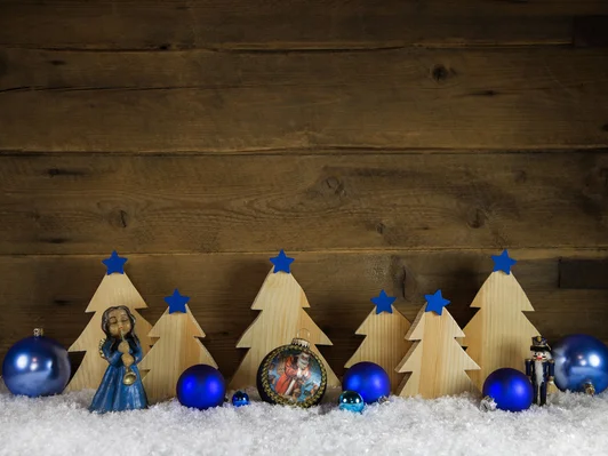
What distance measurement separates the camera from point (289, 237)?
1.49 meters

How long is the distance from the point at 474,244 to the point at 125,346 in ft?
2.22

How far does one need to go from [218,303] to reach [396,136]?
0.46 meters

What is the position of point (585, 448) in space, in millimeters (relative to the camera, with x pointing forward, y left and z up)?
(1112, -401, -314)

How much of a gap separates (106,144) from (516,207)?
30.9 inches

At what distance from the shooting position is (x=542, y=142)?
58.9 inches

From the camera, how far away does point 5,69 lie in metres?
1.46

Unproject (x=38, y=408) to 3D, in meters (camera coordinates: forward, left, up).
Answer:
(1.27, 0.43, -0.29)

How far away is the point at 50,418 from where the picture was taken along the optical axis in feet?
3.98

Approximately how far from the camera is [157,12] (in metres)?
1.46

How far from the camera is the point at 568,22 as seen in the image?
150 centimetres

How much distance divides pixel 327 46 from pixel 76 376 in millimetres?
766

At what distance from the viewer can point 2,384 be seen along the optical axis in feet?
4.69

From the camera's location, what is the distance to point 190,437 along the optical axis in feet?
3.72

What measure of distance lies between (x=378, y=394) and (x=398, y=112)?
53 cm

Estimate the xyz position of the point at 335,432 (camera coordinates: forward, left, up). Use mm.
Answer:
(1156, -46, -302)

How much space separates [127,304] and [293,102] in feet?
1.59

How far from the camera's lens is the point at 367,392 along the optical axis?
51.4 inches
